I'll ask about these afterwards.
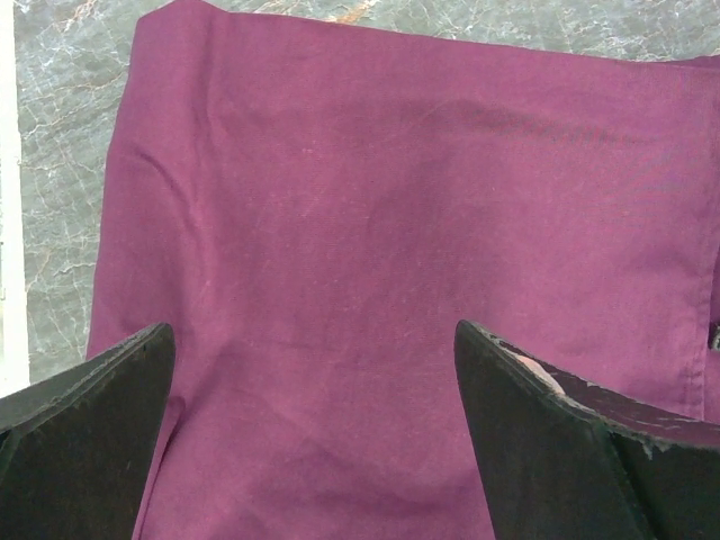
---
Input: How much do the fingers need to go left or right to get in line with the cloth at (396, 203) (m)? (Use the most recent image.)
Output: 0.046 m to the right.
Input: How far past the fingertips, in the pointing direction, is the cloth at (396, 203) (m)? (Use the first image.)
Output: About 0.118 m.
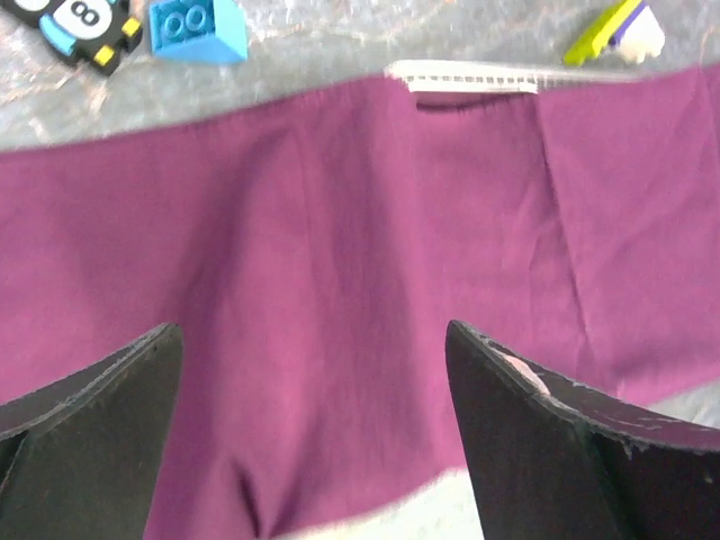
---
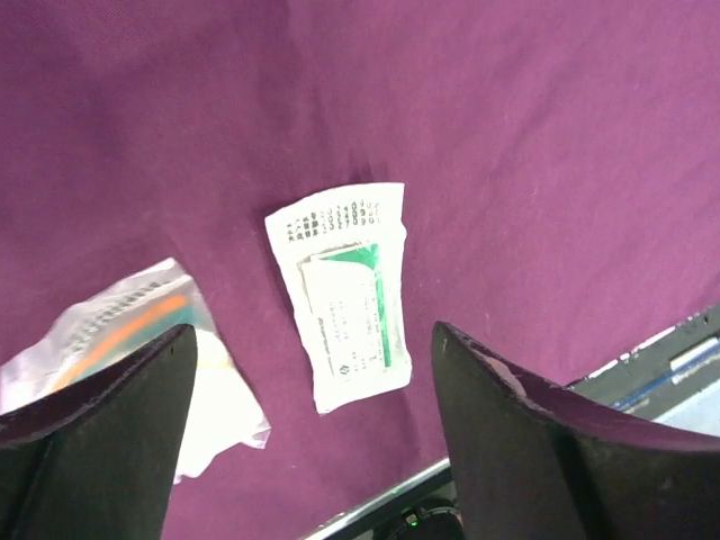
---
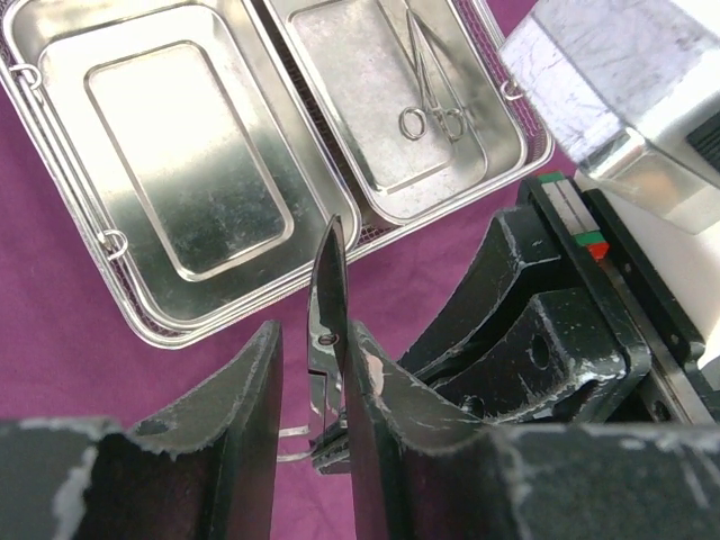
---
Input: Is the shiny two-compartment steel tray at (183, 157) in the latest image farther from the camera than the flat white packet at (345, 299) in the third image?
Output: Yes.
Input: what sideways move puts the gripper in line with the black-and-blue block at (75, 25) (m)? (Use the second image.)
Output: 0.135 m to the left.
